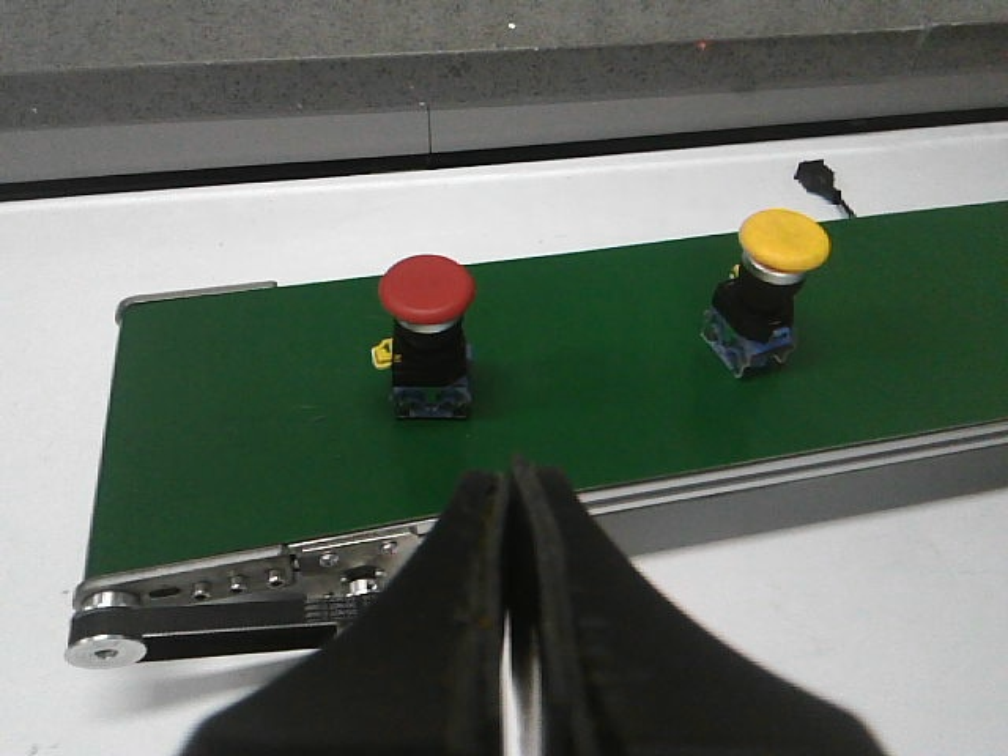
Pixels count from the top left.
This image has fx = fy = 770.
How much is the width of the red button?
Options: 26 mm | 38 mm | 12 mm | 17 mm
38 mm

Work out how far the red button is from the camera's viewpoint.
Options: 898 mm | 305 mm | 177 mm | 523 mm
305 mm

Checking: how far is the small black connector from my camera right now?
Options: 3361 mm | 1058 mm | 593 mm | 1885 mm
593 mm

